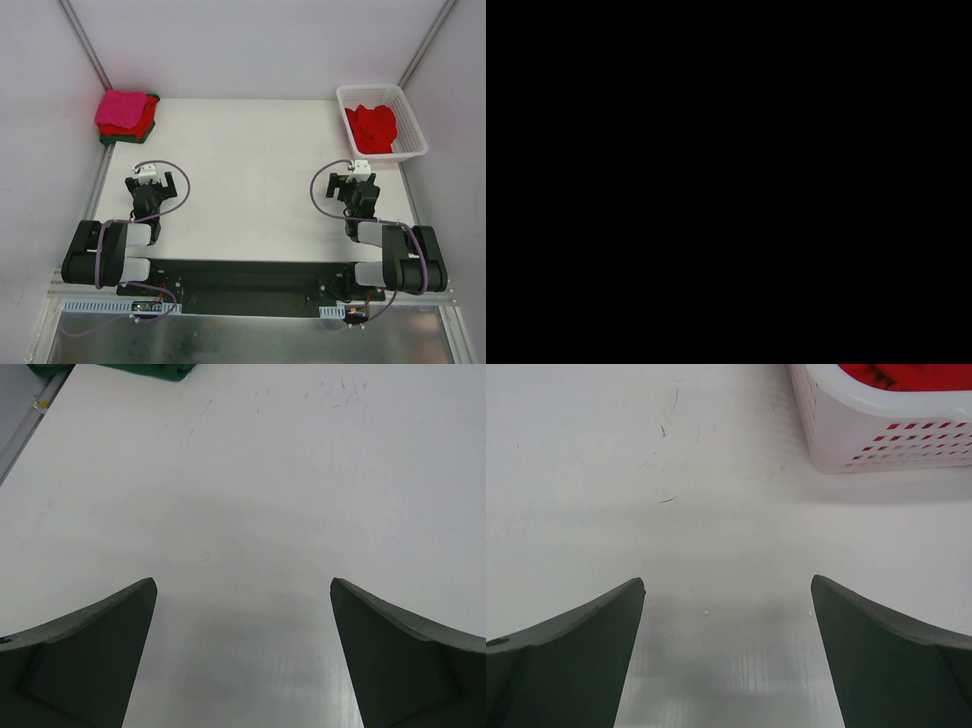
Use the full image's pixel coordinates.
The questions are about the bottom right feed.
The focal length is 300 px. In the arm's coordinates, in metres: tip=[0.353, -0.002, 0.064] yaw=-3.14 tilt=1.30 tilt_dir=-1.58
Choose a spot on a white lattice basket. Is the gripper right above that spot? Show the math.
White lattice basket: pixel (881, 432)
Where the gripper would land: (725, 607)
Gap right in the picture ≈ 0.091 m
Gap up in the picture ≈ 0.091 m
Picture right, in the arm's axes = (cos(yaw), sin(yaw)) = (cos(-3.14), sin(-3.14)) = (-1.000, -0.002)
Picture up, in the arm's axes = (-sin(yaw), cos(yaw)) = (0.002, -1.000)
Move = gap right × picture right + gap up × picture up = 0.091 × (-1.000, -0.002) + 0.091 × (0.002, -1.000) = (-0.091, -0.091) m
Goal = tip + move = (0.353, -0.002) + (-0.091, -0.091) = (0.262, -0.093) m
Length of the move = √((-0.091)² + (-0.091)²) = 0.129 m
Lined up (within 0.02 m)? 0.129 ≥ 0.02, so no
